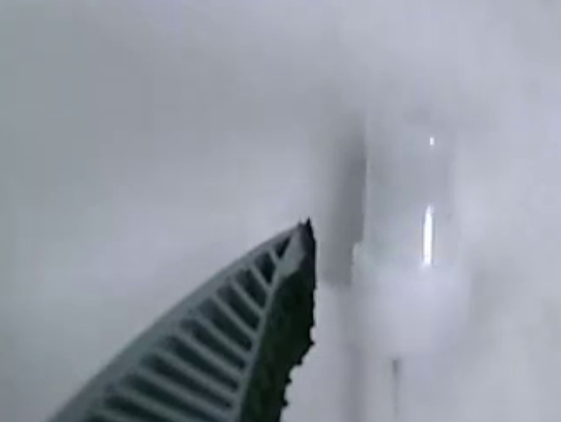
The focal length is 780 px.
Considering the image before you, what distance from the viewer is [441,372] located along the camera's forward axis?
0.644 ft

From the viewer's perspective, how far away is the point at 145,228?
19.3 centimetres

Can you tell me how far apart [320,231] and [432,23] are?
5.6 centimetres

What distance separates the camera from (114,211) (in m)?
0.19

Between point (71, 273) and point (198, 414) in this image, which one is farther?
point (71, 273)

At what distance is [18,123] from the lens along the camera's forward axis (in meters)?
0.19

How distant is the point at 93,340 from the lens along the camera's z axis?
208mm

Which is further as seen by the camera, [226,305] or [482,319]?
[482,319]

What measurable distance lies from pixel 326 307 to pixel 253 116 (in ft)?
0.17

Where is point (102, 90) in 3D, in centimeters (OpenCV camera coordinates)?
(-4.0, -2.8, 18.2)

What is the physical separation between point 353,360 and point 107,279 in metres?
0.06

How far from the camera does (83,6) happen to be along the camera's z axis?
176 mm

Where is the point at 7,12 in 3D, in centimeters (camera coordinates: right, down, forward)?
(-6.0, -4.4, 17.9)

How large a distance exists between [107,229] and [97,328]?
0.089 feet

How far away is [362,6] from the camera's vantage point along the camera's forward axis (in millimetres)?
166

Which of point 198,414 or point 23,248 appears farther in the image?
point 23,248

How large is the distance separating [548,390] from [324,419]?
0.188 feet

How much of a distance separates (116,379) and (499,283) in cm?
11.2

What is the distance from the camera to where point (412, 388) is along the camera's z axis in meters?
0.20

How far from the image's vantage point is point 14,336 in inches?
8.29

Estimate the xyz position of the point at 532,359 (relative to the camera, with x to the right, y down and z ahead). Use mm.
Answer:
(62, 37, 191)
